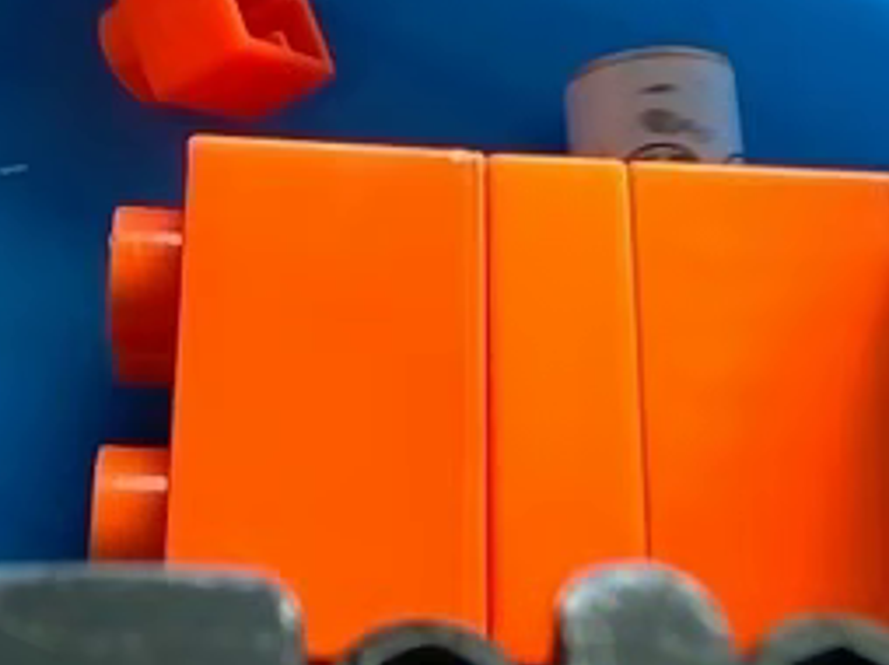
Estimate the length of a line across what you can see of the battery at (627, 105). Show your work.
Physical size ≈ 1.3 cm
Edge pixels: (565, 105), (736, 105)
Size in the image = 736 − 565 = 171 px
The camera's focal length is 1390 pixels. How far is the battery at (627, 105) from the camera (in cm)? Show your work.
Depth = focal length × physical size ÷ size in the image = 1390 × 1.3 ÷ 171 = 10.6 cm
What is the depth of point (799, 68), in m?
0.12
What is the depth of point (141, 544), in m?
0.08
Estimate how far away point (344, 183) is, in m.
0.09
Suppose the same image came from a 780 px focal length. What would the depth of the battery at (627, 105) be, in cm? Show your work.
Depth = focal length × physical size ÷ size in the image = 780 × 1.3 ÷ 171 = 5.9 cm
